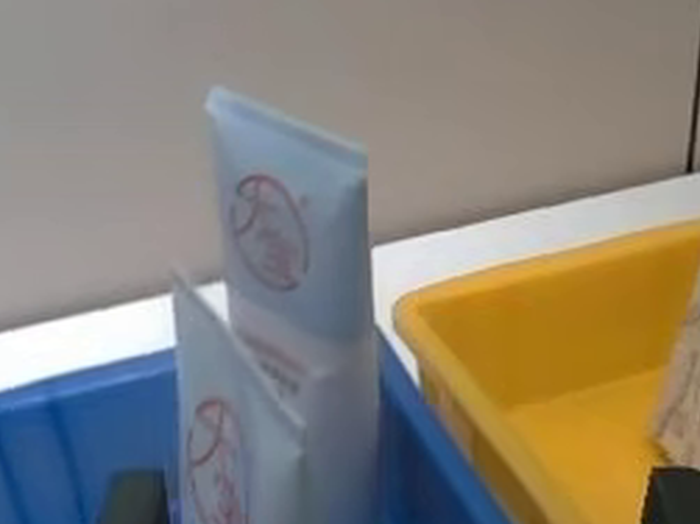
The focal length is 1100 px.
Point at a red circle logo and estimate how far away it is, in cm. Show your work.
Location: (266, 213)
Edges: (250, 177), (287, 288)
Apparent span = √((287 - 250)² + (288 - 177)²) = 117 px
Real span ≈ 3.4 cm
Depth = focal length · real span / apparent span = 1100 · 3.4 / 117 = 32.0 cm
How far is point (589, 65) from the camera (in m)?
0.60
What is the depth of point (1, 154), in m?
0.49
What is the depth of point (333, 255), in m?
0.31
